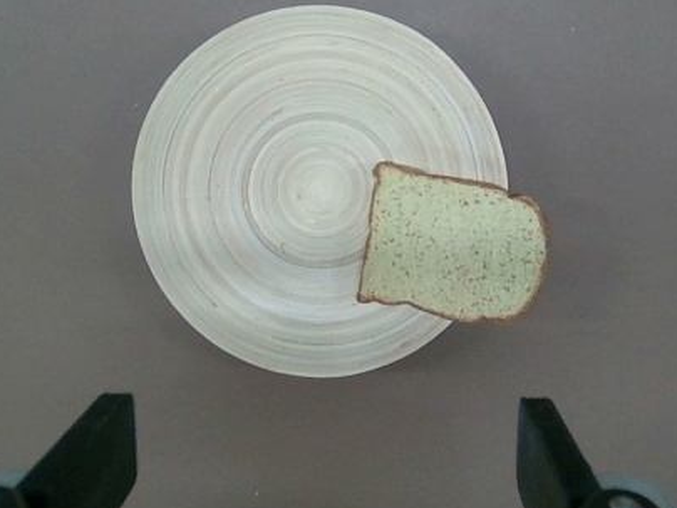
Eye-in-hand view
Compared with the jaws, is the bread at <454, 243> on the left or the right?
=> right
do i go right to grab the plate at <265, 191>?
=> nope
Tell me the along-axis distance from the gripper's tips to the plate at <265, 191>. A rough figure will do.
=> 15 inches
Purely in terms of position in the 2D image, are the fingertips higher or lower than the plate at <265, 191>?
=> lower
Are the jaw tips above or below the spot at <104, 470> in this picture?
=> above
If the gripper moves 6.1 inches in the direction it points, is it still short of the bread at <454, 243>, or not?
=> yep
